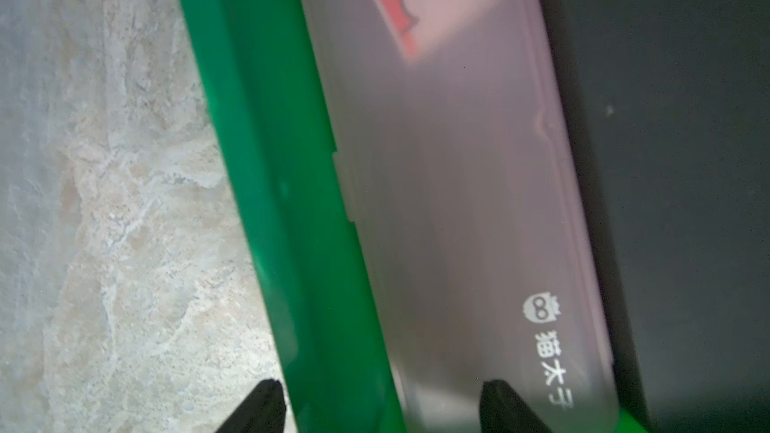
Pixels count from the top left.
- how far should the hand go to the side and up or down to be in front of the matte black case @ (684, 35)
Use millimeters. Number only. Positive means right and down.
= (82, -93)
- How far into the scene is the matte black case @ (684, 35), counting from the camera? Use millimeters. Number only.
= 82
